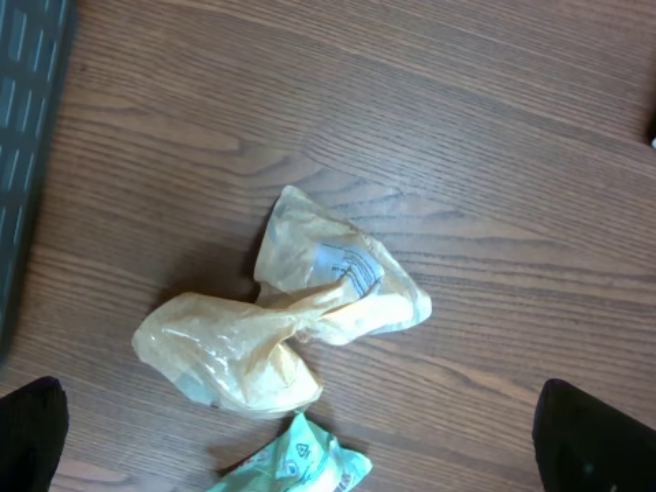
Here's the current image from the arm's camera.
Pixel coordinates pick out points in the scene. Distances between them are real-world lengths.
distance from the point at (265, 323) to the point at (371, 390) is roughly 5.3in
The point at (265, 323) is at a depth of 11.0in.
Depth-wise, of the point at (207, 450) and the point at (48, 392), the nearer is the point at (48, 392).
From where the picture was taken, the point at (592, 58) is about 14.5in away.
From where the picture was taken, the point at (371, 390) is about 14.5in away.
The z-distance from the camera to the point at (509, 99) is 14.3in.
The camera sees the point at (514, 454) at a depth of 15.4in.
